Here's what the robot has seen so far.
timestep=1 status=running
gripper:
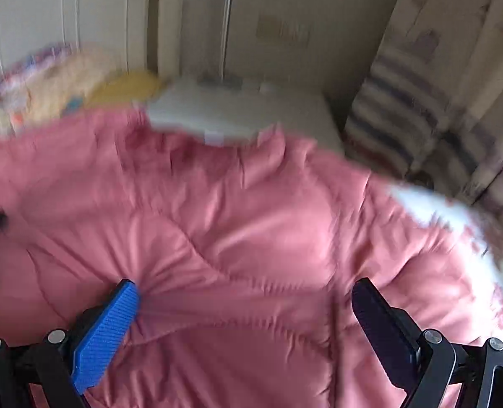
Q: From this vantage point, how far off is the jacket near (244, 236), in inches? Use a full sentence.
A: The jacket near (244, 236) sits 5.8 in from the camera.
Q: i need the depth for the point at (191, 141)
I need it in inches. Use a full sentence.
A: The point at (191, 141) appears at a camera distance of 9.4 in.
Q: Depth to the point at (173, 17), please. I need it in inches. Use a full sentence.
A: From the viewpoint of this photo, the point at (173, 17) is 26.0 in away.
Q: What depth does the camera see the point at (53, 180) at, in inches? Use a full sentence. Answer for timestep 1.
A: From where the picture was taken, the point at (53, 180) is about 6.7 in away.
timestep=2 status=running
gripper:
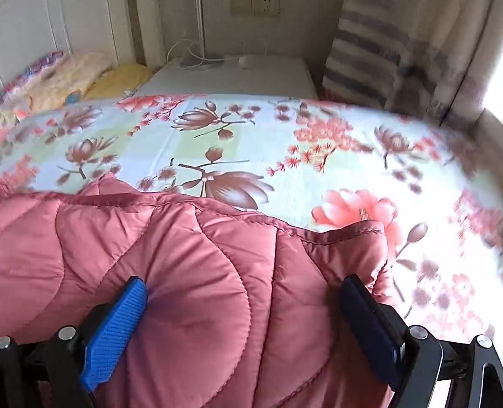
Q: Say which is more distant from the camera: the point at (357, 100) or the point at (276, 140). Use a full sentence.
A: Comparing the point at (276, 140) and the point at (357, 100), the more distant object is the point at (357, 100).
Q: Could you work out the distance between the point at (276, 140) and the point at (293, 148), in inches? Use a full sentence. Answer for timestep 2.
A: A straight line from the point at (276, 140) to the point at (293, 148) would be 0.8 in long.
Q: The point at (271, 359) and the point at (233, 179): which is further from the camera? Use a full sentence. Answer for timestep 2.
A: For the point at (271, 359) versus the point at (233, 179), the deeper object is the point at (233, 179).
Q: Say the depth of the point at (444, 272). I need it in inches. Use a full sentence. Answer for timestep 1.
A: Looking through the camera, the point at (444, 272) is about 5.2 in away.
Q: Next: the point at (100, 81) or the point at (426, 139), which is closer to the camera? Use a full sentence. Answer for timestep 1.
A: Between the point at (426, 139) and the point at (100, 81), the nearer to the camera turns out to be the point at (426, 139).
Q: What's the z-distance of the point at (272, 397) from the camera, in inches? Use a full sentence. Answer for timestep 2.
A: The camera sees the point at (272, 397) at a depth of 3.2 in.
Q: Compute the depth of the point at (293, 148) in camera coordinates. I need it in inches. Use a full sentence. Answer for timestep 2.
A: Looking through the camera, the point at (293, 148) is about 9.4 in away.
